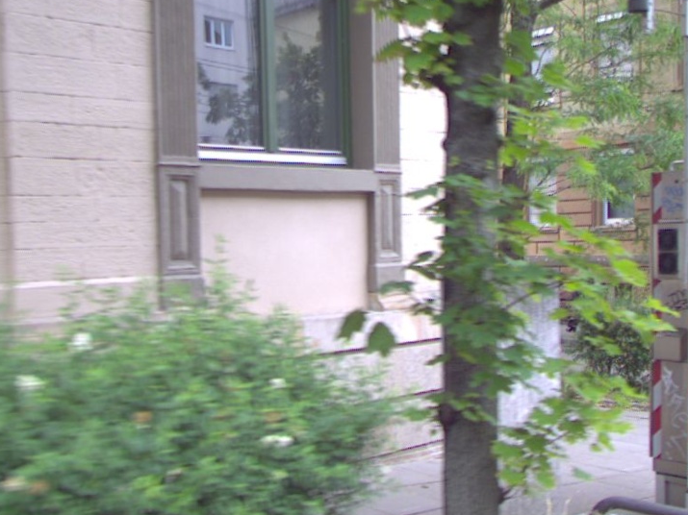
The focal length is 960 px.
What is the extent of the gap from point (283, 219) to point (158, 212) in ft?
3.40

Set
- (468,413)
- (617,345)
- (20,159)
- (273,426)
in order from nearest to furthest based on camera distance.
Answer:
(617,345)
(468,413)
(20,159)
(273,426)

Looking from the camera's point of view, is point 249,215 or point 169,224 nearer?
point 169,224

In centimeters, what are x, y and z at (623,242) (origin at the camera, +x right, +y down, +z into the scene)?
(79, -4, 280)

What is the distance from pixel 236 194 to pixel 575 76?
3.31 metres

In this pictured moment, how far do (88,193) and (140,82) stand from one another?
75 cm

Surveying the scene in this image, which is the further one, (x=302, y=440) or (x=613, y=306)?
(x=302, y=440)

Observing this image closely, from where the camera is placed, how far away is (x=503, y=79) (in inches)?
133

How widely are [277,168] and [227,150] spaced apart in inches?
14.1

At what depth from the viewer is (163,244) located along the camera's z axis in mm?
5762

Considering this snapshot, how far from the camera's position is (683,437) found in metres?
5.43

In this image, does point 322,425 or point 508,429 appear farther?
point 508,429

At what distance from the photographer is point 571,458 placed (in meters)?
7.65

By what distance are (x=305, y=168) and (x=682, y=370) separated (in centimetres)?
282

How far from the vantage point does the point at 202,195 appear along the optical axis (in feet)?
19.8

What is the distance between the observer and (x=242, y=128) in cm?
698

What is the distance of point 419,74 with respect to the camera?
126 inches

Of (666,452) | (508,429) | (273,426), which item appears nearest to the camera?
(666,452)

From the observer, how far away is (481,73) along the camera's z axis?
11.0ft

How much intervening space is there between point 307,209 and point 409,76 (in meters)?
3.26

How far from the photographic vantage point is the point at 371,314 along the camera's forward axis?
3.11 meters

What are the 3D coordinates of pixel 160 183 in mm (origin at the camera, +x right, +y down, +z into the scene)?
(-1117, -426, 5747)

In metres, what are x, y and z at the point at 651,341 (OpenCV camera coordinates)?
(0.98, 0.26, 3.14)
